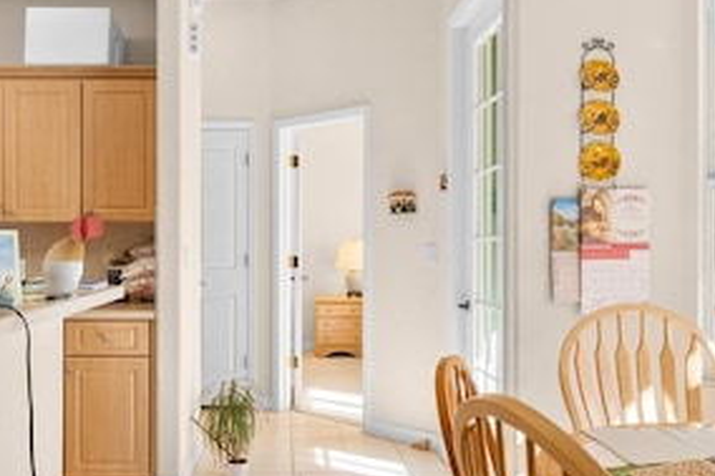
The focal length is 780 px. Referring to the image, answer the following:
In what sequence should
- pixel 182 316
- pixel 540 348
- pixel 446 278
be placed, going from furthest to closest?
pixel 446 278 > pixel 182 316 > pixel 540 348

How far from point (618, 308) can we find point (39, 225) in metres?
3.22

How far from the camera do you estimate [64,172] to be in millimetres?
4024

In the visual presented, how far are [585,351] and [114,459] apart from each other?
2313 mm

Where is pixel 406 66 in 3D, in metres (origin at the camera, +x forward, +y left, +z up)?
(4.98, -0.29, 1.07)

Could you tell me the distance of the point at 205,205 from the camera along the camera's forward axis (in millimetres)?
5619

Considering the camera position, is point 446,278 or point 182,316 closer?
point 182,316

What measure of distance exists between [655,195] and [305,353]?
19.8 feet

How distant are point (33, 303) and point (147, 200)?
2.07 meters

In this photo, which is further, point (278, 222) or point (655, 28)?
point (278, 222)

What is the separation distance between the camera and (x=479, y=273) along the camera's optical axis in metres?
4.37

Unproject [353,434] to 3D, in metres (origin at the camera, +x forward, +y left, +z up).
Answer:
(5.15, 0.04, -1.31)

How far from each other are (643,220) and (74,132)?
2.79m

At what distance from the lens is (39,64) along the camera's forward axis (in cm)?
399

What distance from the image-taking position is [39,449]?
7.93 feet

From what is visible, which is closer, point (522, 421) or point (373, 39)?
point (522, 421)

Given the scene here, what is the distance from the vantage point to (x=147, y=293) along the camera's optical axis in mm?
4033

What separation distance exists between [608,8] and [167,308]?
7.79ft

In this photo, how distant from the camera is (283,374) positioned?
5.70m

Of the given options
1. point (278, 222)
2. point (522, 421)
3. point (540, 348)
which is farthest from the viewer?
point (278, 222)

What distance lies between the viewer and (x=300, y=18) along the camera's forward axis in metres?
5.54

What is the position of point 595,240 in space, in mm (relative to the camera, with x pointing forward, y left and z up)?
(3174, -918, -14)

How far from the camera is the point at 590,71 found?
319 cm
